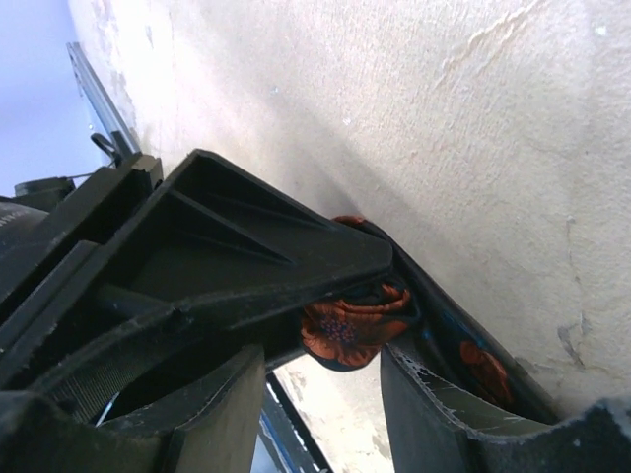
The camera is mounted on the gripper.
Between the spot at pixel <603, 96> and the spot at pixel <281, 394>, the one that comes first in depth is the spot at pixel <603, 96>.
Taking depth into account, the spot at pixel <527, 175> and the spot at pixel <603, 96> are 2.5 cm apart.
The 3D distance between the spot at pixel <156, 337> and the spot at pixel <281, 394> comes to 27.2 cm.
